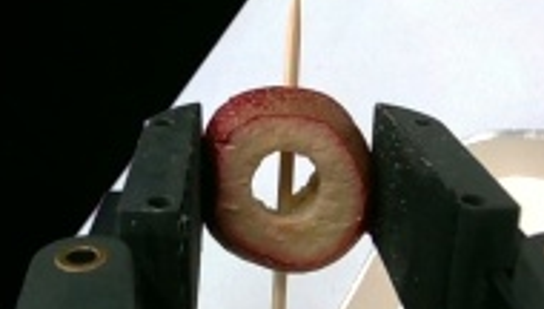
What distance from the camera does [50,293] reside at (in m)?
0.062

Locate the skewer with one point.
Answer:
(290, 32)

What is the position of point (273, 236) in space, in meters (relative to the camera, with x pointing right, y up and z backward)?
(0.000, -0.012, -0.090)

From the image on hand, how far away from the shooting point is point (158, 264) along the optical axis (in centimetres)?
7.1

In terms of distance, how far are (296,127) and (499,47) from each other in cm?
21.9

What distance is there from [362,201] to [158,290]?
1.30 inches

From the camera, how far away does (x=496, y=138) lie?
22.1cm

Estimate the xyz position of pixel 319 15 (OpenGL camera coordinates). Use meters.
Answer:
(0.033, 0.099, -0.440)

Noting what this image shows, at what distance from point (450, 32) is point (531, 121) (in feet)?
0.290

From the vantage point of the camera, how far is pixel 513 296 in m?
0.071

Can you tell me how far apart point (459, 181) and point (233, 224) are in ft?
0.105

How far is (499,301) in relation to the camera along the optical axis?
0.237 ft

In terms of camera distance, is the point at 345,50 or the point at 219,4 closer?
the point at 345,50

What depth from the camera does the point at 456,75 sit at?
289mm

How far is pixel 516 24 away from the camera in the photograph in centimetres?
28.1

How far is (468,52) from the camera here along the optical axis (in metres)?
0.294

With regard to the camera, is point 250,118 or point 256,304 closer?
point 250,118

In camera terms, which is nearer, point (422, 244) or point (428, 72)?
point (422, 244)

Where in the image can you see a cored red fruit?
[287, 178]
